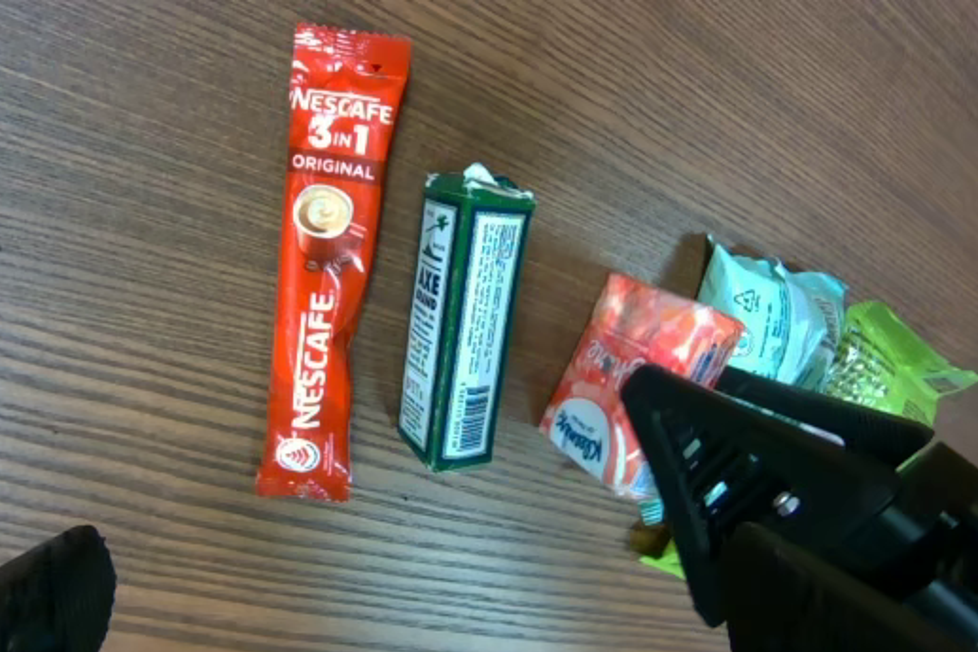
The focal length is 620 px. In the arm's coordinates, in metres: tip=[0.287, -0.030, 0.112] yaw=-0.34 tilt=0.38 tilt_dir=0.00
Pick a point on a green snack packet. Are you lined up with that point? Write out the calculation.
Green snack packet: pixel (891, 375)
Going straight down, the gripper lands at: (290, 335)
Gap right in the picture ≈ 0.288 m
Gap up in the picture ≈ -0.048 m
Picture right, in the arm's axes = (cos(yaw), sin(yaw)) = (cos(-0.34), sin(-0.34)) = (0.943, -0.333)
Picture up, in the arm's axes = (-sin(yaw), cos(yaw)) = (0.333, 0.943)
Move = gap right × picture right + gap up × picture up = 0.288 × (0.943, -0.333) + (-0.048) × (0.333, 0.943) = (0.256, -0.141) m
Target = tip + move = (0.287, -0.030) + (0.256, -0.141) = (0.543, -0.171) m
Distance to move = √(0.256² + (-0.141)²) = 0.292 m
Lined up (within 0.02 m)? 0.292 ≥ 0.02, so no
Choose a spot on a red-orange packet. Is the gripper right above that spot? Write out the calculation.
Red-orange packet: pixel (349, 63)
Going straight down, the gripper lands at: (290, 335)
Gap right in the picture ≈ 0.022 m
Gap up in the picture ≈ 0.082 m
Picture right, in the arm's axes = (cos(yaw), sin(yaw)) = (cos(-0.34), sin(-0.34)) = (0.943, -0.333)
Picture up, in the arm's axes = (-sin(yaw), cos(yaw)) = (0.333, 0.943)
Move = gap right × picture right + gap up × picture up = 0.022 × (0.943, -0.333) + 0.082 × (0.333, 0.943) = (0.048, 0.070) m
Target = tip + move = (0.287, -0.030) + (0.048, 0.070) = (0.335, 0.040) m
Distance to move = √(0.048² + 0.070²) = 0.085 m
Lined up (within 0.02 m)? 0.085 ≥ 0.02, so no
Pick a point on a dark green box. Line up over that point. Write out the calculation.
Dark green box: pixel (475, 208)
Going straight down, the gripper lands at: (290, 335)
Gap right in the picture ≈ 0.053 m
Gap up in the picture ≈ 0.041 m
Picture right, in the arm's axes = (cos(yaw), sin(yaw)) = (cos(-0.34), sin(-0.34)) = (0.943, -0.333)
Picture up, in the arm's axes = (-sin(yaw), cos(yaw)) = (0.333, 0.943)
Move = gap right × picture right + gap up × picture up = 0.053 × (0.943, -0.333) + 0.041 × (0.333, 0.943) = (0.064, 0.021) m
Target = tip + move = (0.287, -0.030) + (0.064, 0.021) = (0.351, -0.009) m
Distance to move = √(0.064² + 0.021²) = 0.067 m
Lined up already (within 0.02 m)? 0.067 ≥ 0.02, so no
